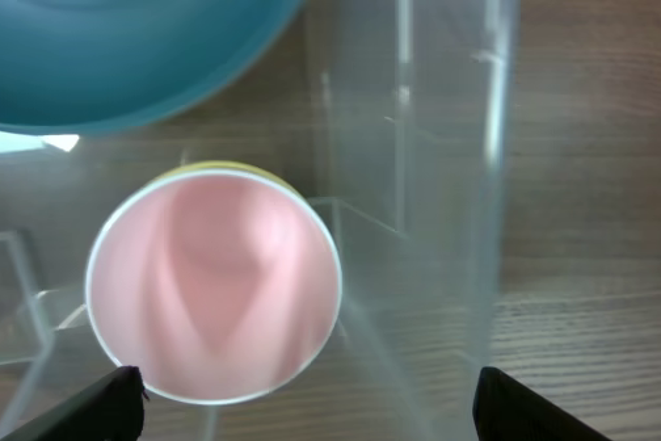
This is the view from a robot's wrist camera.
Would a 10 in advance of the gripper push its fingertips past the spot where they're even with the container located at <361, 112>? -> yes
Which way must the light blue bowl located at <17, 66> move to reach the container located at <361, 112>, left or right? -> right
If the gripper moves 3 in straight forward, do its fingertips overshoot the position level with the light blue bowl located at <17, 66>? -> no
